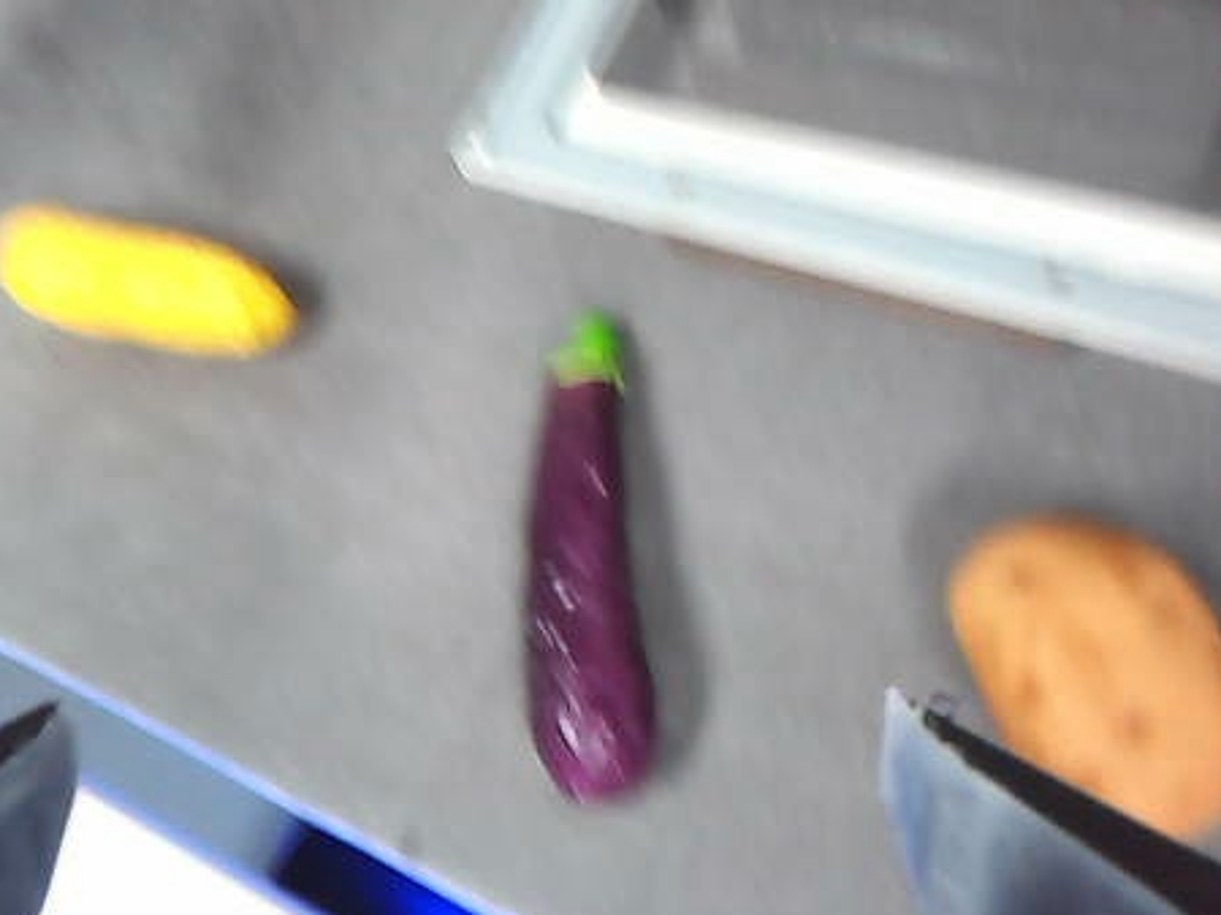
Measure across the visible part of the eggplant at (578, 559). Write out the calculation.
Real size ~ 3.3 cm
Opposite edges: (527, 563), (630, 556)
Apparent size = sqrt((630 - 527)**2 + (563 - 556)**2) = 103 px
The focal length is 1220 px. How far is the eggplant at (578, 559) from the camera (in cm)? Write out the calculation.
Depth = focal length * real size / apparent size = 1220 * 3.3 / 103 = 39.1 cm
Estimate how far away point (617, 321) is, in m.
0.45
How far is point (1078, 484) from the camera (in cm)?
38.2
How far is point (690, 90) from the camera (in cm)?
46.4
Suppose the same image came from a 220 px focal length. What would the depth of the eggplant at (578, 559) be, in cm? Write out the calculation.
Depth = focal length * real size / apparent size = 220 * 3.3 / 103 = 7.0 cm
